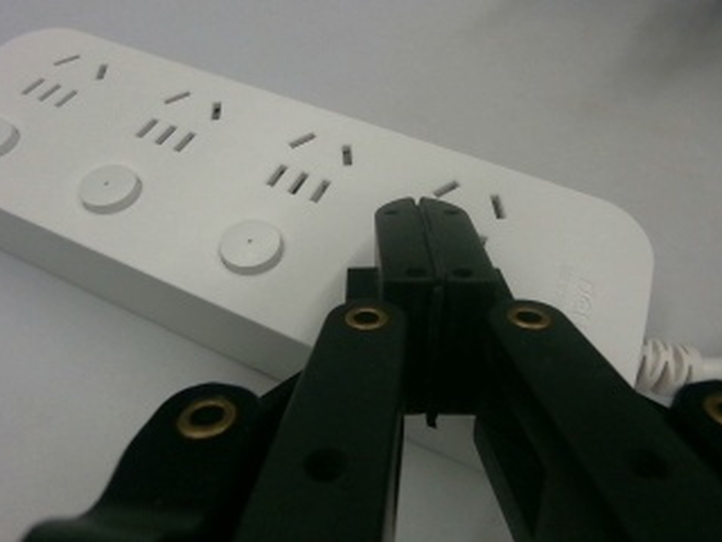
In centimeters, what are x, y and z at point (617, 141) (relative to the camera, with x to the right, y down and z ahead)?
(9.5, -4.8, 17.7)

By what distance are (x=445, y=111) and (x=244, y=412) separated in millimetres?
154

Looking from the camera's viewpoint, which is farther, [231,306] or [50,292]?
[50,292]

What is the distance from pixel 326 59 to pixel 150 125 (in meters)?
0.093

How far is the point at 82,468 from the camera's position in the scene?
11.7cm

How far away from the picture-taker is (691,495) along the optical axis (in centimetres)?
4.5

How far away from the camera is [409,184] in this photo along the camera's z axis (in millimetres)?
124

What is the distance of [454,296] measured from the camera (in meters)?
0.080

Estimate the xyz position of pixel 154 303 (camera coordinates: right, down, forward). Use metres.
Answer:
(-0.051, 0.008, 0.124)

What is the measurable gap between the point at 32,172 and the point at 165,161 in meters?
0.033

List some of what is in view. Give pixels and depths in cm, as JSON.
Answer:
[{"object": "strip", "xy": [186, 193], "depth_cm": 12.3}]

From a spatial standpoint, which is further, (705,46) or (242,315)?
(705,46)

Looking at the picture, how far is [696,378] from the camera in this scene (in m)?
0.104

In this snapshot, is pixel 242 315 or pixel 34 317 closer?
pixel 242 315

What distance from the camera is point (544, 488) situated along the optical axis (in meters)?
0.059

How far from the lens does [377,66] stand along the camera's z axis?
20.3cm

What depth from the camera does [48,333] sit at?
0.137m

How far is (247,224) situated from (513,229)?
0.207 feet
